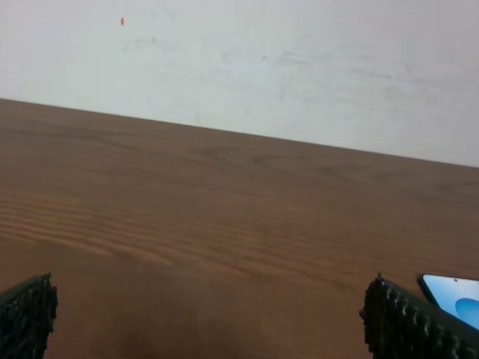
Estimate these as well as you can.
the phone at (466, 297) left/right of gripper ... right
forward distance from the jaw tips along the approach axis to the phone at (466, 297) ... 16.5 cm
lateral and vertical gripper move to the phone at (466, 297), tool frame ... right by 25.3 cm, then down by 17.4 cm
